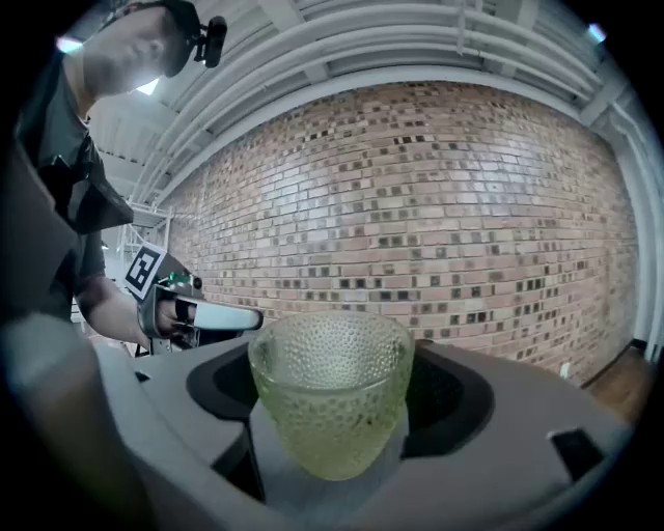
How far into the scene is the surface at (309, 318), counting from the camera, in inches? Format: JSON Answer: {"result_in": 4}
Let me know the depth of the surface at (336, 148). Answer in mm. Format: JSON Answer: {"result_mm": 782}
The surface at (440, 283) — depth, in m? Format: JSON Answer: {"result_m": 0.60}
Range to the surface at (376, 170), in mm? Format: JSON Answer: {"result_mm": 707}
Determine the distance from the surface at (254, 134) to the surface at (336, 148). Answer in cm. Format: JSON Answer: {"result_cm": 85}
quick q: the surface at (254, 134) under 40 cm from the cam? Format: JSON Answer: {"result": false}
